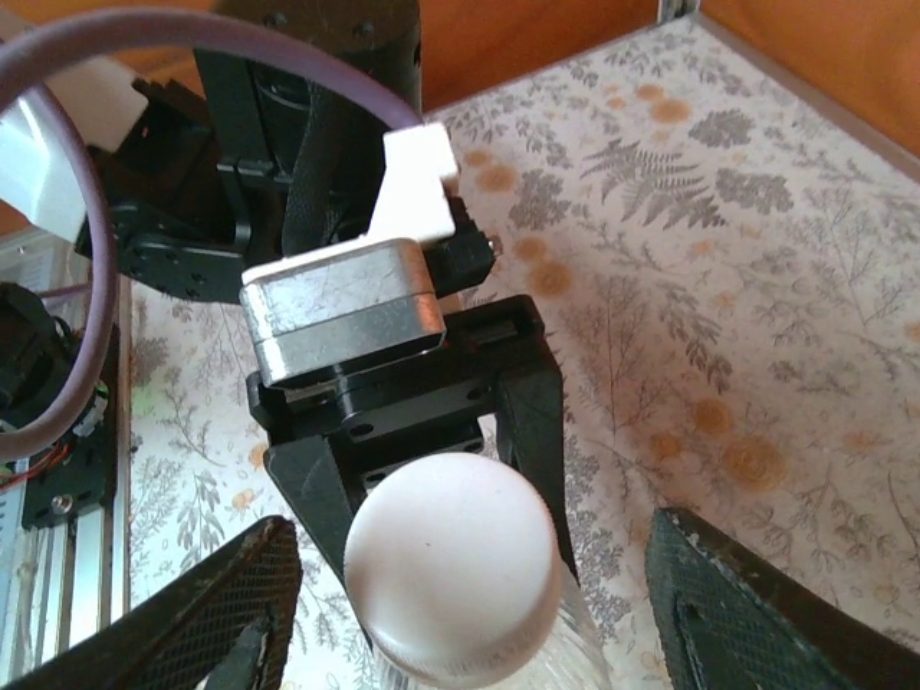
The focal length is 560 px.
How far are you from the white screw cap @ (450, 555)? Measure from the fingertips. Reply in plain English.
Measured at the fingertips, my distance to the white screw cap @ (450, 555) is 0.006 metres.
